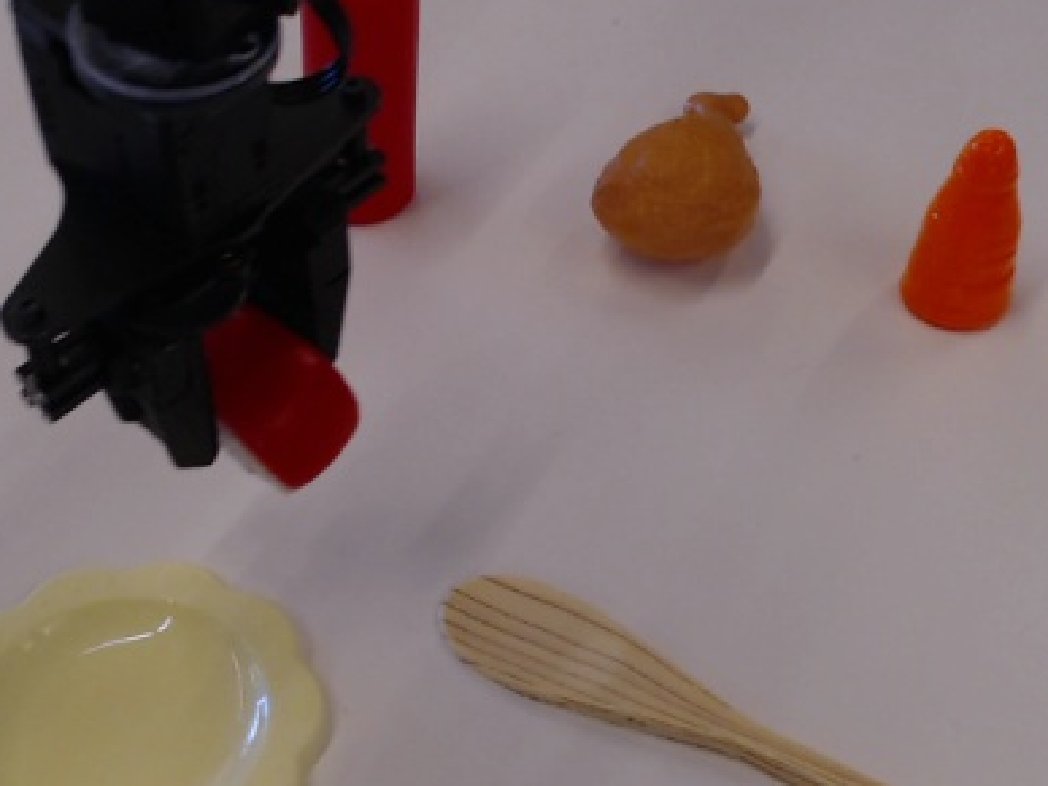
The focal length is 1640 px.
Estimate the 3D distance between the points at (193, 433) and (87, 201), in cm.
5.8
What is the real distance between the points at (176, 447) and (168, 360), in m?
0.030
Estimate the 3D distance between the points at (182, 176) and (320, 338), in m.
0.079
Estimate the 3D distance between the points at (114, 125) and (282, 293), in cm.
7.6
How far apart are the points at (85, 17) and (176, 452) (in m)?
0.104
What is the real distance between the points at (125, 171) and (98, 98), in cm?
1.7
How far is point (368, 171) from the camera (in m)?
0.382
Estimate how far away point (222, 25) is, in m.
0.299
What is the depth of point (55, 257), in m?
0.336
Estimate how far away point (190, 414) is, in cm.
36.4
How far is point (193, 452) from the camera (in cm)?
37.5
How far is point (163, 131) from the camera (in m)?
0.310
